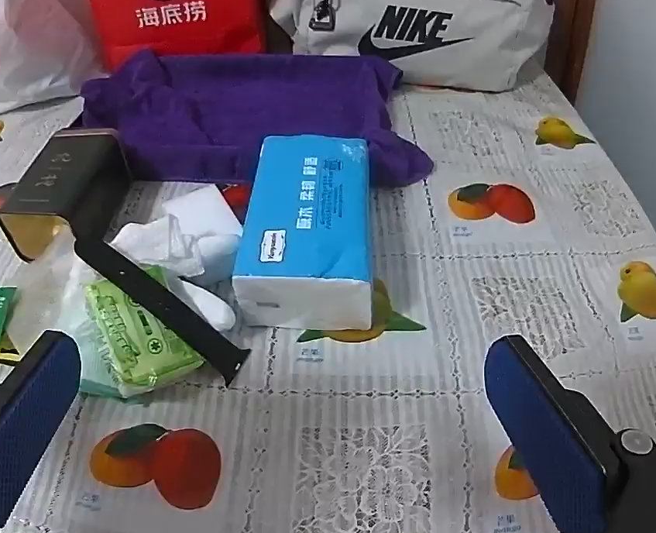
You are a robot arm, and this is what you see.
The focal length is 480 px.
Question: What depth does the camera see the surface at <467, 249> at? Use mm. A rough figure will do. Format: JSON
Answer: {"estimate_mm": 385}

Question: depth of the surface at <25, 165>
Use mm. A rough figure will do. Format: JSON
Answer: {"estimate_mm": 465}

Question: Where along the depth axis is the surface at <601, 428>, counting from the camera? Use mm. A rough figure will do. Format: JSON
Answer: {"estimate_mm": 74}

Question: For this photo, is the surface at <503, 36> or the surface at <316, 151> closer to the camera? Format: JSON
Answer: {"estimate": "surface at <316, 151>"}

Question: In this picture, how far from the camera is the surface at <336, 204>? Use mm. A rough figure will do. Format: JSON
Answer: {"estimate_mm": 331}

Question: Depth of the surface at <121, 388> from the viewer? Use mm. A rough figure will do. Format: JSON
Answer: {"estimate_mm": 269}

